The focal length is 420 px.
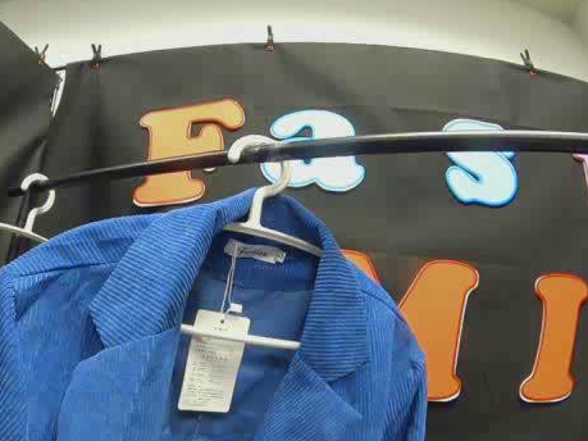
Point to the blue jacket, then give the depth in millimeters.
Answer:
[141, 400], 220 millimeters

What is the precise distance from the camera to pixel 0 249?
0.795m

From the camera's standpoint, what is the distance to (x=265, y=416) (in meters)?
0.306

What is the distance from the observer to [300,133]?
35.81 inches

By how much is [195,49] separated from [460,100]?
2.382 feet

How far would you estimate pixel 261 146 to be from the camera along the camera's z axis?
0.361 metres

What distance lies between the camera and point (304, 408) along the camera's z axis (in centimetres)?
29.0

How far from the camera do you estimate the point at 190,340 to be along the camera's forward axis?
11.78 inches

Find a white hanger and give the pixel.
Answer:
[259,230]

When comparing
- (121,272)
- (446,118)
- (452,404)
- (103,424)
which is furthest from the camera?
(446,118)

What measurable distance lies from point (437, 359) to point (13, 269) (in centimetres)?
72.0

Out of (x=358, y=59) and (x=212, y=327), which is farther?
(x=358, y=59)

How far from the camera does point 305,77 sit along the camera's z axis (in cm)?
98.3

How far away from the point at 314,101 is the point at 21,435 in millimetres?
927

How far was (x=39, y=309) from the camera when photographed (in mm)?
235

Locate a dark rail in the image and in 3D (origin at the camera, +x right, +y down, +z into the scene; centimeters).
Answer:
(474, 144), at (15.4, -7.1, 31.0)

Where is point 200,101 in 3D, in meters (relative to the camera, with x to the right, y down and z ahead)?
(-0.215, -0.342, 0.979)

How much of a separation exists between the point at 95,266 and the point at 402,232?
642mm

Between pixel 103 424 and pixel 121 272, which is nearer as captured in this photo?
pixel 103 424

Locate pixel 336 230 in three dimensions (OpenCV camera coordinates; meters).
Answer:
(0.085, 0.020, 0.809)
